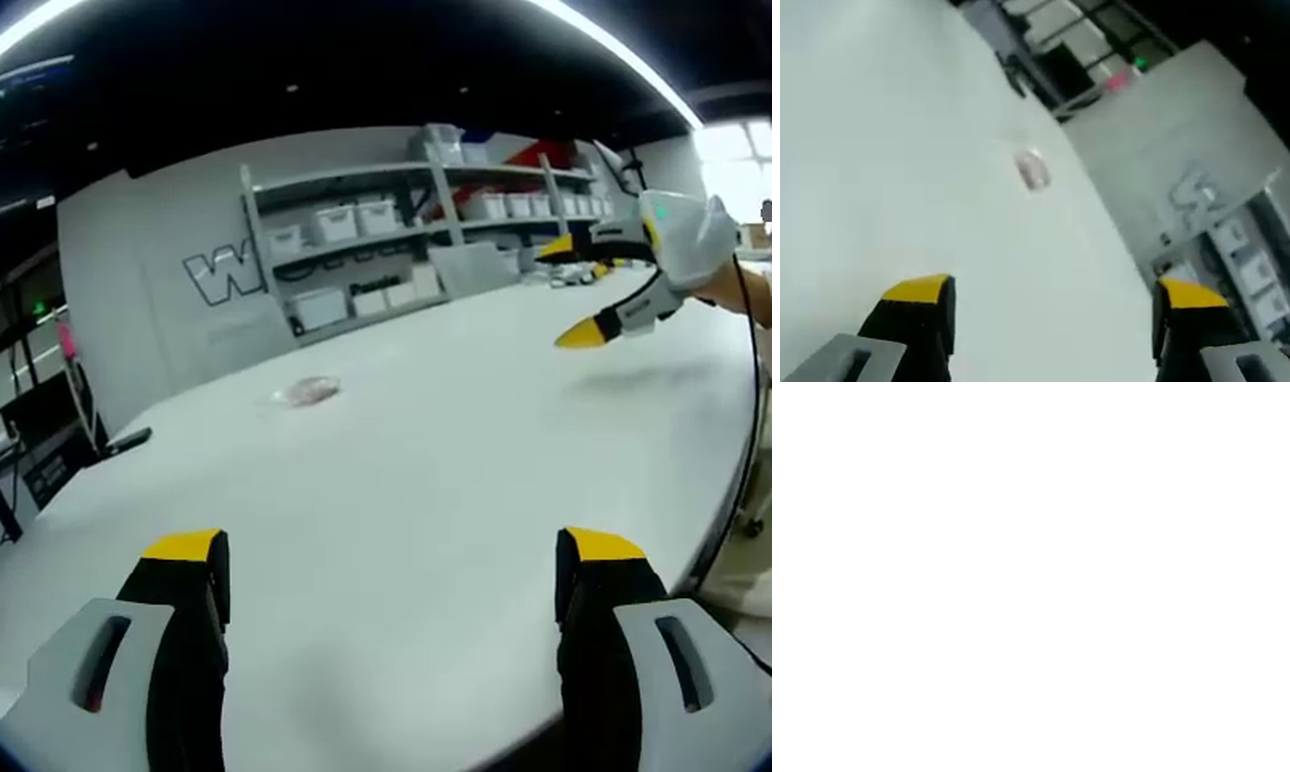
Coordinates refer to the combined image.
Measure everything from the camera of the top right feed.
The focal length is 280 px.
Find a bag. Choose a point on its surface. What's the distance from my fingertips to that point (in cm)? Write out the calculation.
Where the fingertips would meet: at (1069, 268), depth ≈ 12.8 cm
Bag: at (1030, 170), depth ≈ 44.3 cm
Forward = object depth - fingertip depth = 44.3 - 12.8 = 31.5 cm
Right of the fingertips ≈ -3.7 cm
Down from the fingertips ≈ -3.0 cm
Total distance = √(forward² + right² + down²) = √(31.5² + (-3.7)² + (-3.0)²) = 31.9 cm
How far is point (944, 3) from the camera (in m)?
0.597
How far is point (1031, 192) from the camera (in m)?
0.432
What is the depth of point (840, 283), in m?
0.099
